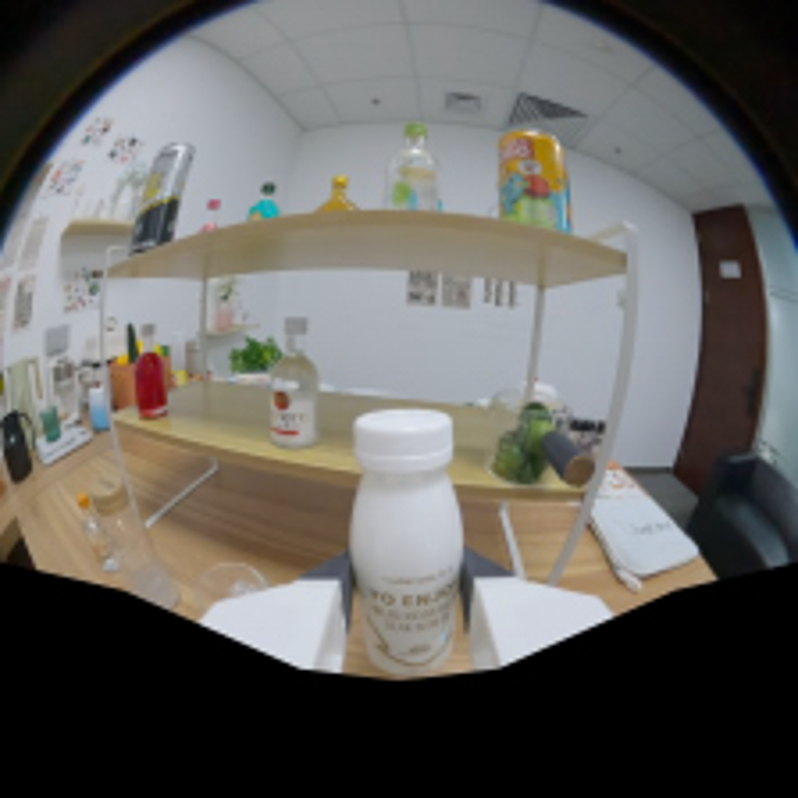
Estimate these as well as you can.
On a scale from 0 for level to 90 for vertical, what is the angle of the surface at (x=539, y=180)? 89 deg
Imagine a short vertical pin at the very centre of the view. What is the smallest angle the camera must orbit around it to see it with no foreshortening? 15 deg
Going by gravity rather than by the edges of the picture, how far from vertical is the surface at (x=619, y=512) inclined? 88 deg
